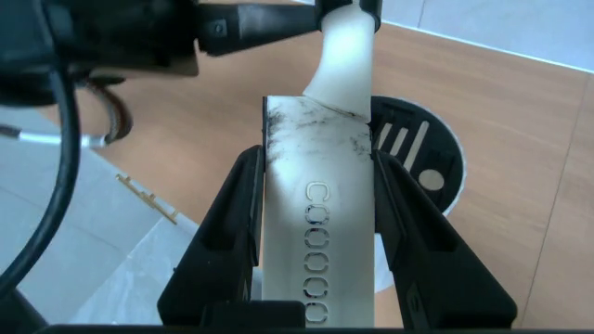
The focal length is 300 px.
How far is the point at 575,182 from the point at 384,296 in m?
0.357

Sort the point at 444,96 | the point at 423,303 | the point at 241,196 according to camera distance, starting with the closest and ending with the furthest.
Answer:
the point at 423,303 → the point at 241,196 → the point at 444,96

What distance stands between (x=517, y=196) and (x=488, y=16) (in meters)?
0.360

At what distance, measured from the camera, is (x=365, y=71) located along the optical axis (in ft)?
0.430

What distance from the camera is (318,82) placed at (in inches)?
5.15

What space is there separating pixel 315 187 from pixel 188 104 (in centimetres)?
60.1

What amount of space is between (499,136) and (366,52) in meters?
0.504

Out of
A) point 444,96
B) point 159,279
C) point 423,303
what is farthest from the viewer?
point 159,279

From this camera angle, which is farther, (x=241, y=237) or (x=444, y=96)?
(x=444, y=96)

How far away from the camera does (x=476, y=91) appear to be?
58.5 centimetres

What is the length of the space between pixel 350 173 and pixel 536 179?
0.494 m

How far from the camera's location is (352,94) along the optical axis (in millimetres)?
128

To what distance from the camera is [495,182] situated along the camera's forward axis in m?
0.469

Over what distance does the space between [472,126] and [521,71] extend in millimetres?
168

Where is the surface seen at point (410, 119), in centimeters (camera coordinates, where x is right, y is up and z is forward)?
(11.3, 4.4, 29.4)

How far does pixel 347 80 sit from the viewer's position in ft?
0.422

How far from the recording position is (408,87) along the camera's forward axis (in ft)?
2.002

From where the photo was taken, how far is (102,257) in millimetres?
1211

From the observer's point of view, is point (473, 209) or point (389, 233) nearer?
point (389, 233)

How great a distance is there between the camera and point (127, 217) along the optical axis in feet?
3.936

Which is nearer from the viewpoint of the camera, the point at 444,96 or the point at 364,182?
the point at 364,182

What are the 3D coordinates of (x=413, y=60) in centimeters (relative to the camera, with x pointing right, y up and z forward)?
(25.6, 22.4, 64.9)

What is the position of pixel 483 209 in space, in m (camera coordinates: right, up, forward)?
(0.279, -0.066, 0.444)
